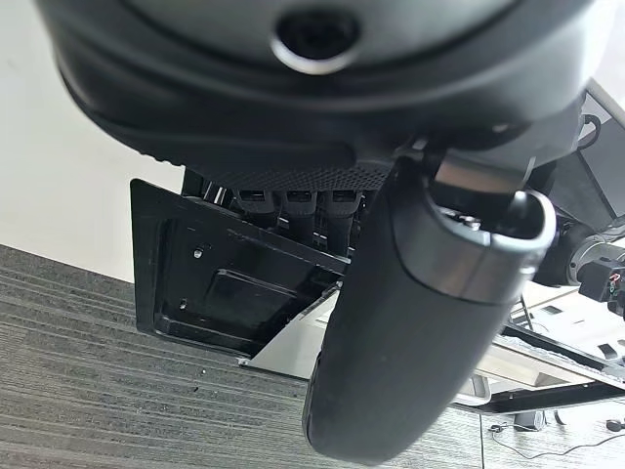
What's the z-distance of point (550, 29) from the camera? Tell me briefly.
About 3.9 cm.
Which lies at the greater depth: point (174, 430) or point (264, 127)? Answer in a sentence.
Point (174, 430) is the more distant one.
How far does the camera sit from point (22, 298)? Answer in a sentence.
It's 57.0 cm away.
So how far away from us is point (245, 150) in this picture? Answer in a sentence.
I'd say 6.1 cm.
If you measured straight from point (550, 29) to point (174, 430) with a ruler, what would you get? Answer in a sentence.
I'd say 75.9 cm.
